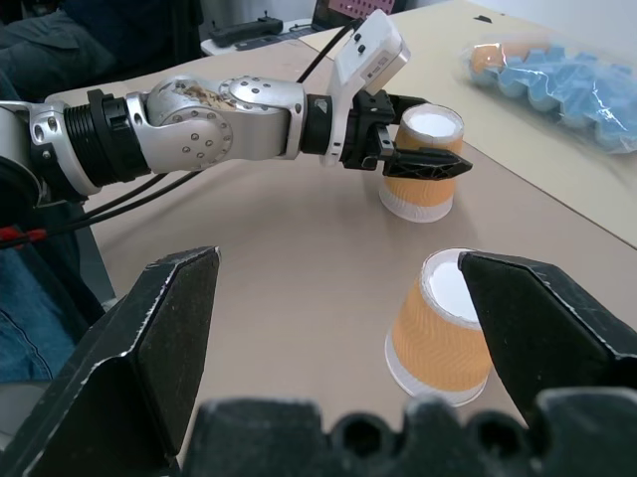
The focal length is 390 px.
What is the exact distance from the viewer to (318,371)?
0.258 meters

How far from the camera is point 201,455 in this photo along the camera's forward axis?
0.144ft

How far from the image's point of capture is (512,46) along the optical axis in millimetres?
558

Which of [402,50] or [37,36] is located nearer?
[402,50]

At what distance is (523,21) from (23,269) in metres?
0.969

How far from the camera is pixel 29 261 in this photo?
25.47 inches

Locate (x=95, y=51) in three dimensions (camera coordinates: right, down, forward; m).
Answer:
(-0.581, -0.496, 1.050)

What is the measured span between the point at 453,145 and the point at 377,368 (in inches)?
7.50

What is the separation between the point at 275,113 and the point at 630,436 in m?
0.277

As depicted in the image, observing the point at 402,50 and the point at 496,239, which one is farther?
the point at 496,239

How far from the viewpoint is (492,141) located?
451 millimetres

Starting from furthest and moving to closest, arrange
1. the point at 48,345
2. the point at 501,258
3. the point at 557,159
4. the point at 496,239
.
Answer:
1. the point at 48,345
2. the point at 557,159
3. the point at 496,239
4. the point at 501,258

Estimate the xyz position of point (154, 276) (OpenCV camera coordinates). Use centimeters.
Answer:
(-2.9, 0.8, 7.2)

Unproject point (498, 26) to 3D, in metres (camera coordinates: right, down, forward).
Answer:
(0.346, -0.388, 0.721)

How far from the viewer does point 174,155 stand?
28.1cm

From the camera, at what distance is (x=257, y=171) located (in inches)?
15.97

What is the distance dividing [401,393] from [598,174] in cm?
33.4

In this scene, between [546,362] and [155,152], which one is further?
[155,152]

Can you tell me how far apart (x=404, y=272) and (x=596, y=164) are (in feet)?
0.908

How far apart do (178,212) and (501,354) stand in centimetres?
32.7

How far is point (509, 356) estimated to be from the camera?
0.265 feet

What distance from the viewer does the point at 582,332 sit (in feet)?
0.202

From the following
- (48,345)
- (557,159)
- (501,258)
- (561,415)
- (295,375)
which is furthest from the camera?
(48,345)
